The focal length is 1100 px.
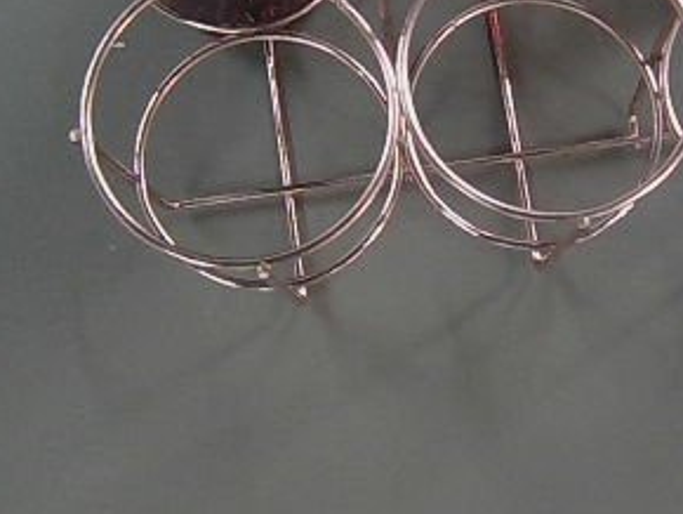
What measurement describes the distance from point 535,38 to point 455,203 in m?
0.073

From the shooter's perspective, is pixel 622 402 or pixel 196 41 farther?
pixel 196 41

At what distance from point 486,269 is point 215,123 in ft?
0.384

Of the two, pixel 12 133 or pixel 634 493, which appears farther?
pixel 12 133

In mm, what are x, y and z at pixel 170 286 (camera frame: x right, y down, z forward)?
(-63, 11, 417)

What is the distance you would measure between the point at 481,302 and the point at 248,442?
99mm

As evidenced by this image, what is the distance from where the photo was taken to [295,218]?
1.363ft

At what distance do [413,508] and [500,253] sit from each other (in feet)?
0.324

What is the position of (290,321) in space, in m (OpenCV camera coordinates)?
(-0.018, 0.024, 0.412)

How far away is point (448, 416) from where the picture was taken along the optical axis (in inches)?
15.88

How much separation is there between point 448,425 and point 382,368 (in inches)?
1.26

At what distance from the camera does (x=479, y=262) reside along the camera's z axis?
41.0 cm

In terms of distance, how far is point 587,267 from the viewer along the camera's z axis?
407 mm

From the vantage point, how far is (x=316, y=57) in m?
0.424

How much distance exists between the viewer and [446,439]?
0.402 meters

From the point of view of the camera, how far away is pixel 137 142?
40.2cm

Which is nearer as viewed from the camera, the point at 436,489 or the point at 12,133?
the point at 436,489

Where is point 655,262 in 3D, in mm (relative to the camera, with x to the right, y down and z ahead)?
(119, 2, 405)

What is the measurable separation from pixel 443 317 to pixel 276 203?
76 mm

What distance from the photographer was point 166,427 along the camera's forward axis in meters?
0.411

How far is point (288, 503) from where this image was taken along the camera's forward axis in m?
0.404
